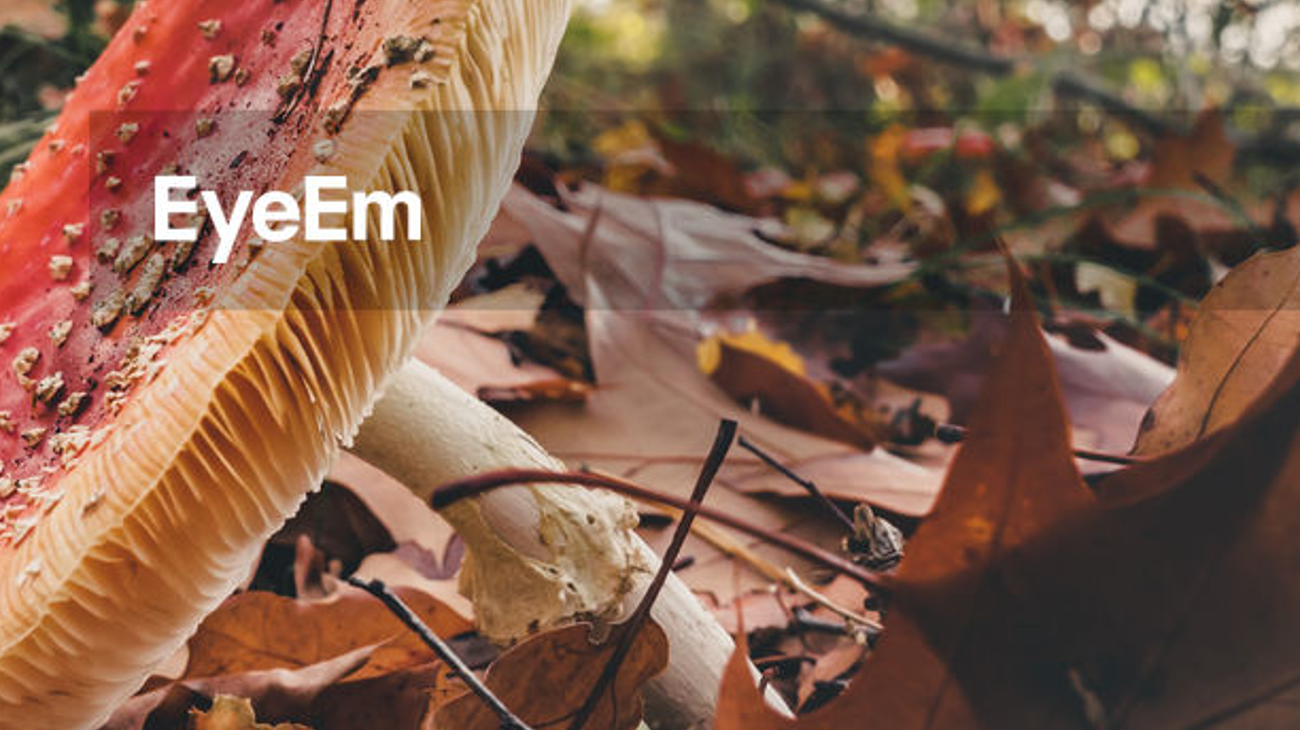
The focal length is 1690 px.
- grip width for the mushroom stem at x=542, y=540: 2.1 cm
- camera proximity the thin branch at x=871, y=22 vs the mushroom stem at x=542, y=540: The mushroom stem
